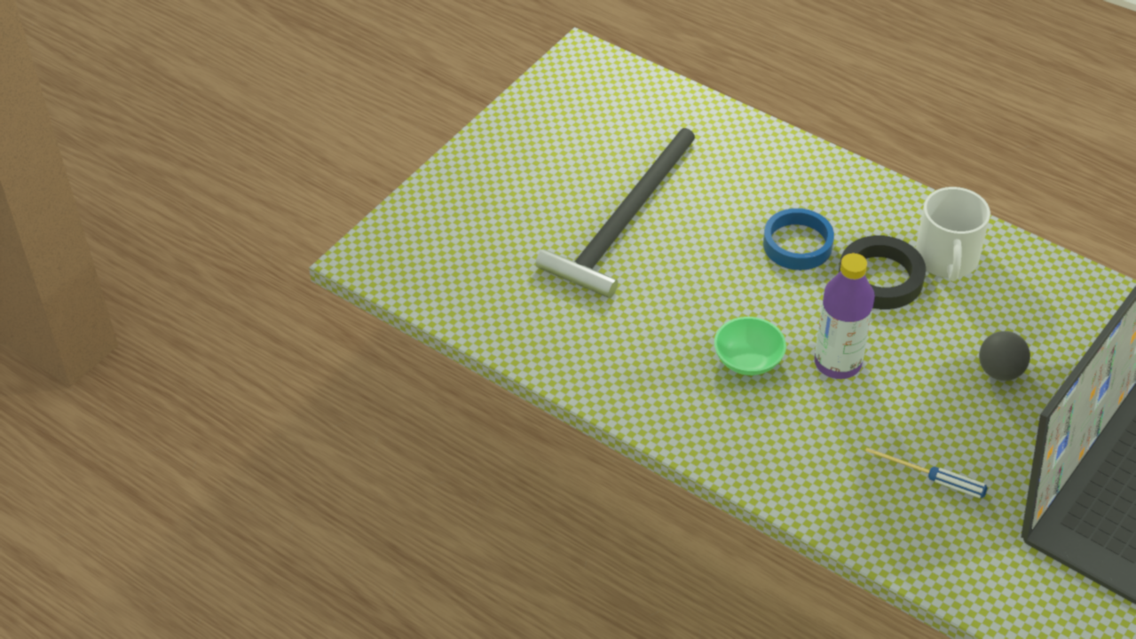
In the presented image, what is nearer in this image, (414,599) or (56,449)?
(414,599)

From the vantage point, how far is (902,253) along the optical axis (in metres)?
2.348

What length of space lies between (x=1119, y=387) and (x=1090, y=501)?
14.8 centimetres

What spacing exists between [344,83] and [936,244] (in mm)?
1599

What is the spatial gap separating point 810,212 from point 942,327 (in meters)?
0.242

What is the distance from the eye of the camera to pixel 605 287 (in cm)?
230.9

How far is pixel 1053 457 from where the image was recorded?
200.1 centimetres

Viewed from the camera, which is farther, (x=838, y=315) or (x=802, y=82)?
(x=802, y=82)

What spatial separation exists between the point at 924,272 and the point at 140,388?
1407 millimetres

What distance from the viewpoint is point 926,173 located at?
3380 mm

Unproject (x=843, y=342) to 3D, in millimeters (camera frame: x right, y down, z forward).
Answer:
(337, 28, 2180)

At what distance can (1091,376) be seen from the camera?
199.7 centimetres

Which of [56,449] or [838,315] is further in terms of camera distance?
[56,449]

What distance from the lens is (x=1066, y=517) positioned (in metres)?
2.075

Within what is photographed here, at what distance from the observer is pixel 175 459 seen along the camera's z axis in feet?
9.658

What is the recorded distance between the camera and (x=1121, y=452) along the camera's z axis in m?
2.138

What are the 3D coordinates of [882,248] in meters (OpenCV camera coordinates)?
(0.416, -0.093, 2.359)
